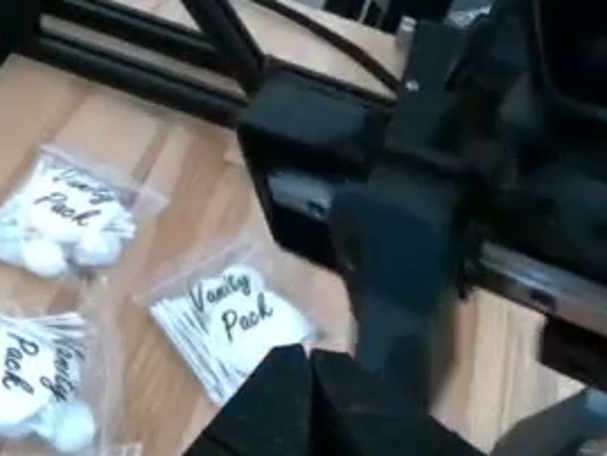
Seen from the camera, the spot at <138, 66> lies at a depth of 565 mm.
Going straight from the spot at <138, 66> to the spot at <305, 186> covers 415 mm.
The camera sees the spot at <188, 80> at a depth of 567 mm.
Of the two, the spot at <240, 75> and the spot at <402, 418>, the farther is the spot at <240, 75>.
